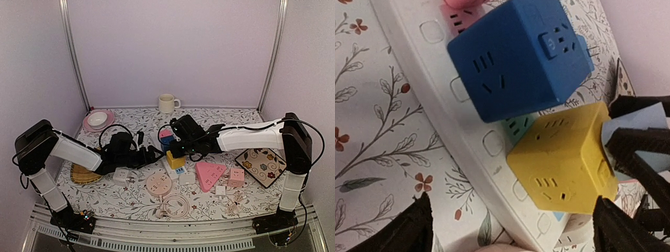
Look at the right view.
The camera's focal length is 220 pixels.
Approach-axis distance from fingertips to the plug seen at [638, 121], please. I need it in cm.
3.6 cm
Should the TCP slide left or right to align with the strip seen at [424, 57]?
left
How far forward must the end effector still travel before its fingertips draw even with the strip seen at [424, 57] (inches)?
2.3 in
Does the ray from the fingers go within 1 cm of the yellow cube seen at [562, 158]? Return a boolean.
false
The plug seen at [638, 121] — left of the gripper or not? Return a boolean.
false
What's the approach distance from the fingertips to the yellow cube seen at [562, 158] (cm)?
3.3 cm
